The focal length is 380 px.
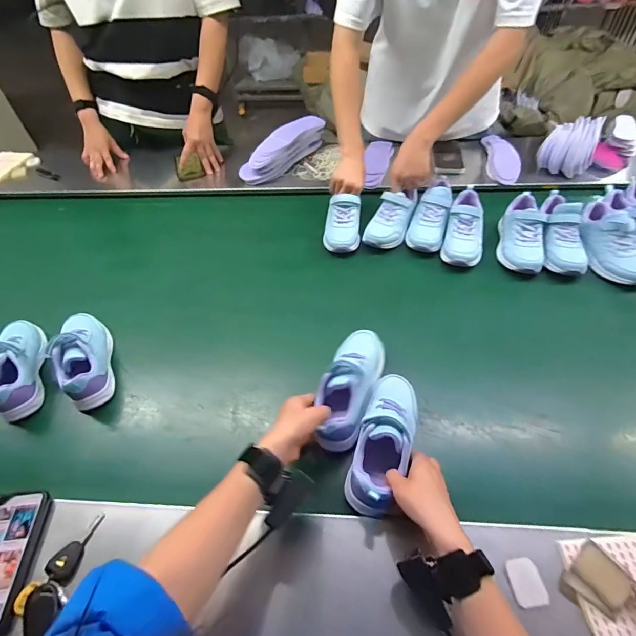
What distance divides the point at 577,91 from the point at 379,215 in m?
1.716

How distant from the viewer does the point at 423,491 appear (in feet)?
1.454

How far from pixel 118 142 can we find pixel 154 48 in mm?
275

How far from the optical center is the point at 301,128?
1005 millimetres

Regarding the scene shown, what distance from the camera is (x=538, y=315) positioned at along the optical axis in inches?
32.85

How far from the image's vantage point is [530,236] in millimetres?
776

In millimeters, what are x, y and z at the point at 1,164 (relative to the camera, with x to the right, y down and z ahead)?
(-921, -448, 1115)

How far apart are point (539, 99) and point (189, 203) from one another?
1.822 meters

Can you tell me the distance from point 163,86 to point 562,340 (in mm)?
1162

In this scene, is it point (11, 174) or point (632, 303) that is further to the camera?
point (11, 174)

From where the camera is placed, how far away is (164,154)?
116.2cm

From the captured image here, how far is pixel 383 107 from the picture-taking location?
1.023 metres

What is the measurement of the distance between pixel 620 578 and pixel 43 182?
1.510 meters

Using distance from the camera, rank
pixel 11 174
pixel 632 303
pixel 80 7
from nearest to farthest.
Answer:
1. pixel 632 303
2. pixel 80 7
3. pixel 11 174

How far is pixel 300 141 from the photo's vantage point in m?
1.012

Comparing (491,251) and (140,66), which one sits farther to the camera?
(140,66)

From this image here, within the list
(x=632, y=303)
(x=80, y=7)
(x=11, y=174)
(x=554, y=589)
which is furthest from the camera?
(x=11, y=174)

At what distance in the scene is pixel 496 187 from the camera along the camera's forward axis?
3.176 ft

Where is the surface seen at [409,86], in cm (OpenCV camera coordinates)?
(23.0, -58.0, 95.9)

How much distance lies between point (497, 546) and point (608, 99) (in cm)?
240.4

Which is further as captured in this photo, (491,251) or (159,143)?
(159,143)

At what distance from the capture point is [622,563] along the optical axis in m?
0.446

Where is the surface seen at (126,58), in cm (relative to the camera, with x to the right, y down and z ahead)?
(-46.9, -63.6, 93.9)
